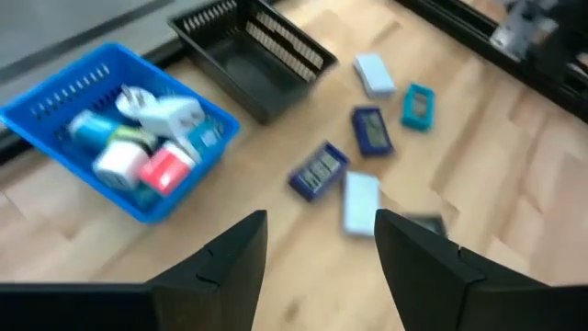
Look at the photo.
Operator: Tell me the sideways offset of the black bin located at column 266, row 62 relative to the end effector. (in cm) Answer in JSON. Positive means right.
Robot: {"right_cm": -4.8}
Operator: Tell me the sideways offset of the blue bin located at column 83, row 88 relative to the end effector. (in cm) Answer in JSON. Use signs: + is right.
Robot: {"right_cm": -20.5}
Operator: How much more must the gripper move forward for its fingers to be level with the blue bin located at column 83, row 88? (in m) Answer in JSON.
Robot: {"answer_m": 0.178}
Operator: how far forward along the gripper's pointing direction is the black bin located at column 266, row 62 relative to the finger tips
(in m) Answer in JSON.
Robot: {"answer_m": 0.296}
